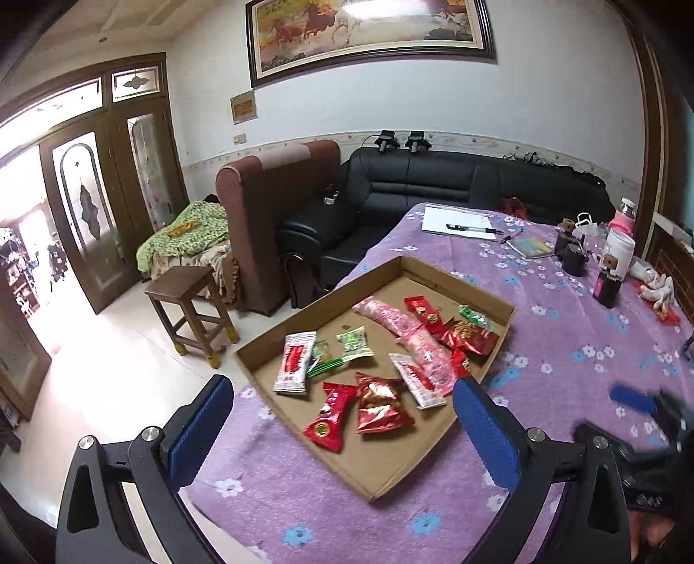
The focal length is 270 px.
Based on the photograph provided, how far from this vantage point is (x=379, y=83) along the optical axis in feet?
4.478

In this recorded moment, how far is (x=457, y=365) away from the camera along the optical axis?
0.262 metres

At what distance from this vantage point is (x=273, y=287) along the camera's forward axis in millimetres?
1548

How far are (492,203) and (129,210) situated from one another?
10.652 feet

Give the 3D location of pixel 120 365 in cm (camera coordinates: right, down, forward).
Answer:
(-153.4, 45.8, 131.5)

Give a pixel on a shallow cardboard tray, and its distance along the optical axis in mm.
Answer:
(319, 305), 338 mm

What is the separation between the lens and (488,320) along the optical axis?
0.318m

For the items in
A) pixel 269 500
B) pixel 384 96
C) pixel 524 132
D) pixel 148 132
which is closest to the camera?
pixel 269 500

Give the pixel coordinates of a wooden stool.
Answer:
(191, 299)

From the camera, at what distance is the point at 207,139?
2.197 metres

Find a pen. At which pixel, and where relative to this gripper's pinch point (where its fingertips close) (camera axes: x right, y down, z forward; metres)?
[471, 229], offset (0.322, -0.209, 0.465)

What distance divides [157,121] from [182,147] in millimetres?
515

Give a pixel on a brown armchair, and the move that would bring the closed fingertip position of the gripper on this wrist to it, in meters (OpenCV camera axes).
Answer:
(277, 195), offset (-0.354, -0.595, 1.200)

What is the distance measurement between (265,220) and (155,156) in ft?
7.325

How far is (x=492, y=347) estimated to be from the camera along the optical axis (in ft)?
0.915

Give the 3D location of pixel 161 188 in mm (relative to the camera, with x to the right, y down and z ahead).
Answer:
(-2092, -1281, 2343)

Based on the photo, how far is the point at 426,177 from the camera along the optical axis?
4.616 feet

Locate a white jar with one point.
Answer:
[620,251]

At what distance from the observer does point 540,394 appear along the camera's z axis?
0.234 m

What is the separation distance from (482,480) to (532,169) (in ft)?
5.557

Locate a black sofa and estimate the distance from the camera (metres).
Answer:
(434, 182), 1.403 metres

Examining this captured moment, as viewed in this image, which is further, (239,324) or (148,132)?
(148,132)
